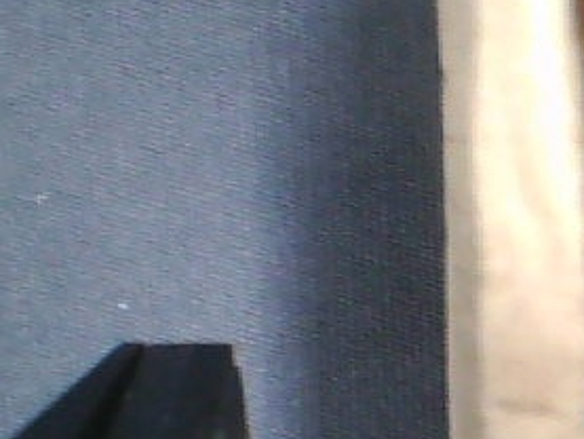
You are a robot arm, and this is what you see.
How far is the large box at (504, 74) from where the picture was taken?

About 91 mm

What's the depth of the point at (192, 115) in this frame?

About 277 mm

Between the large box at (504, 74) and the point at (60, 300), what's the distance?

About 212 mm

Work out whether the point at (60, 300) or the point at (490, 17) is the more distant one.

The point at (60, 300)

Looking at this photo, is the point at (471, 112) farther from the camera than the point at (98, 62)?

No

